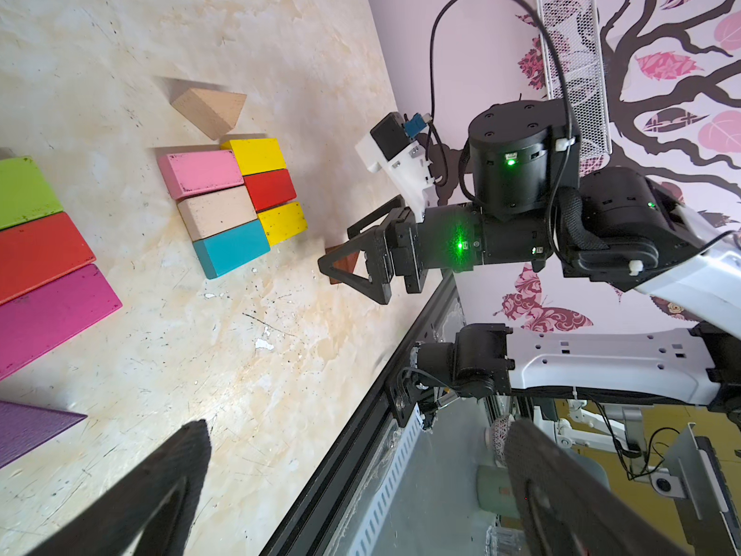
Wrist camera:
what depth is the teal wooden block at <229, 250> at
The teal wooden block at <229, 250> sits about 25.7 centimetres away.

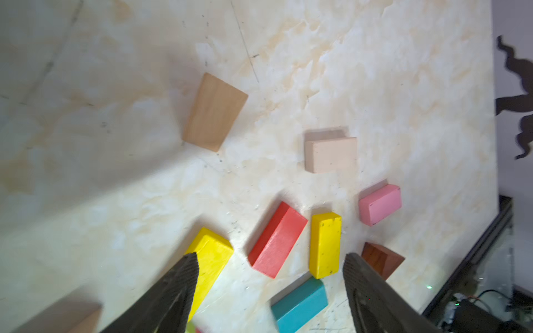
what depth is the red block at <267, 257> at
The red block at <267, 257> sits about 16.8 centimetres away.

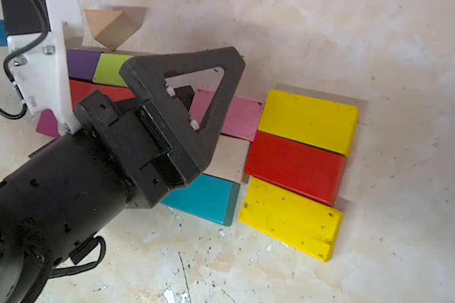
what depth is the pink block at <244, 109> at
The pink block at <244, 109> sits about 27.0 centimetres away.

